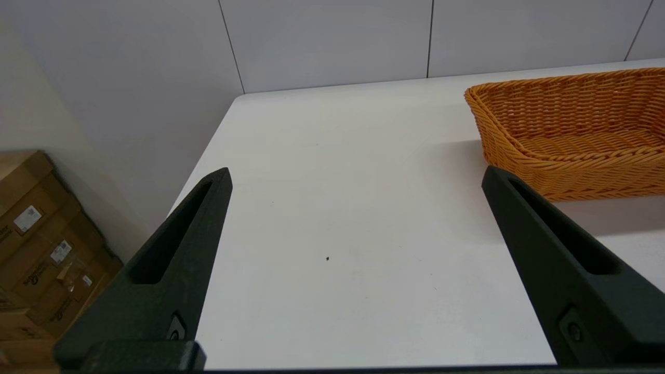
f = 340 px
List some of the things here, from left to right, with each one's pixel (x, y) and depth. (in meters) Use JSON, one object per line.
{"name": "brown cardboard box", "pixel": [20, 171], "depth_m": 0.785}
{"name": "brown cardboard box", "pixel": [22, 221], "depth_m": 0.788}
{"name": "brown cardboard box", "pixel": [27, 273], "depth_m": 0.804}
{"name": "brown wicker basket", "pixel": [601, 135], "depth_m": 0.482}

